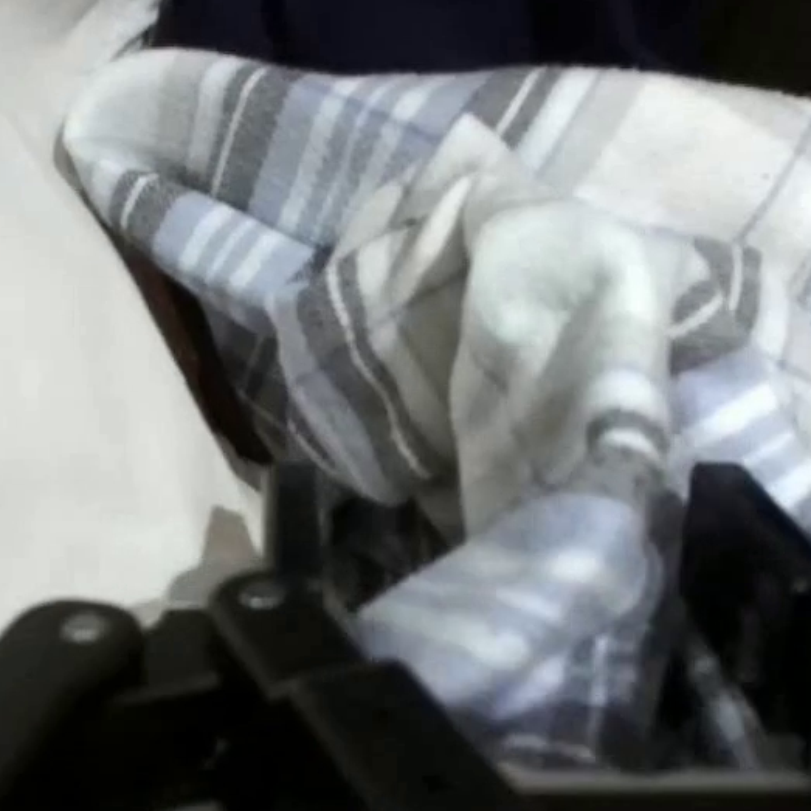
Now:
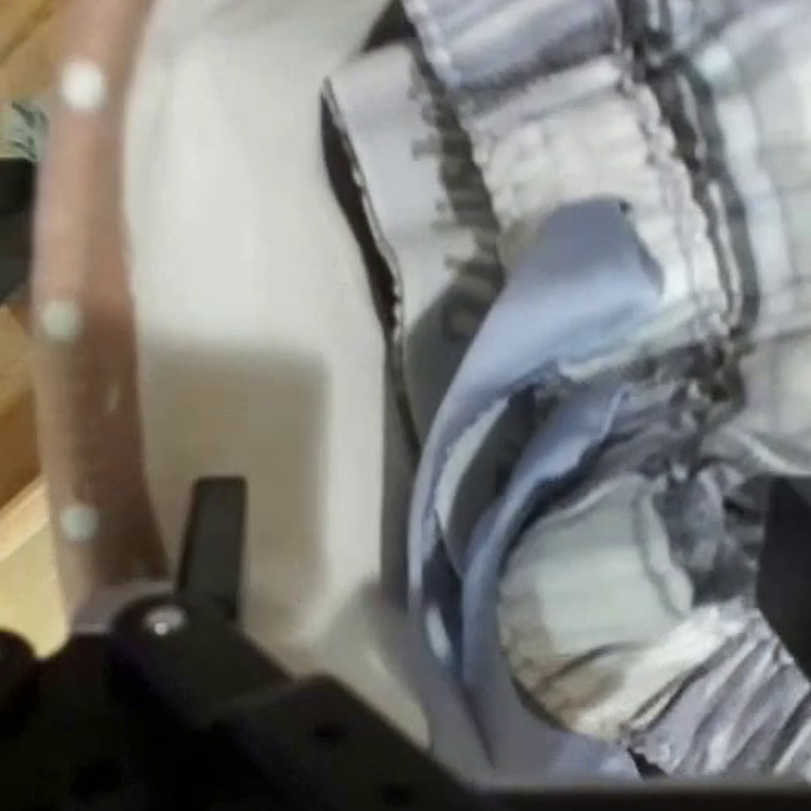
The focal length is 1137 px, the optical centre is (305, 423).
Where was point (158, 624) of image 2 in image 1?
on the gripper
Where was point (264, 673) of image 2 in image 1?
on the gripper
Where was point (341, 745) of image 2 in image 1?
on the gripper
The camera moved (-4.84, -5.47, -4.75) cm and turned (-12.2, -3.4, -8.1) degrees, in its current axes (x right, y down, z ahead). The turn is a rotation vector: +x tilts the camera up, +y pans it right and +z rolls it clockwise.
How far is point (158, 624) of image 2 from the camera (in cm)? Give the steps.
Match in image 1: it moves with the camera, so can't triangulate
Depth by eye ≈ 11.8 cm
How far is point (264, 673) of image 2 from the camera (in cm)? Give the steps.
Match in image 1: it moves with the camera, so can't triangulate
Depth by eye ≈ 11.0 cm
